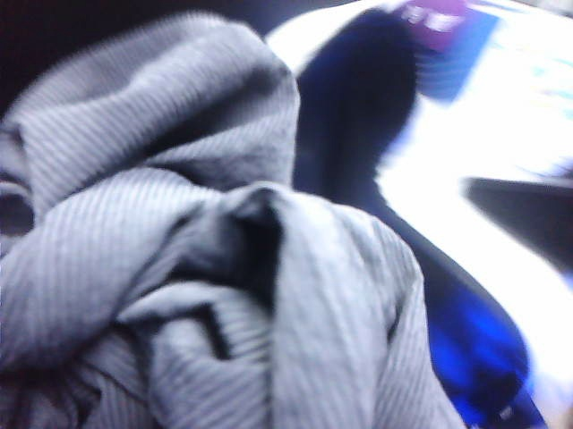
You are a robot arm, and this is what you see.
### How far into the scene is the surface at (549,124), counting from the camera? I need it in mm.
626 mm.

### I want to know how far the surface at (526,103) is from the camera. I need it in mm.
639 mm.

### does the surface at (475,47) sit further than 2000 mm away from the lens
No.

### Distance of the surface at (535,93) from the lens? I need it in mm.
630 mm.

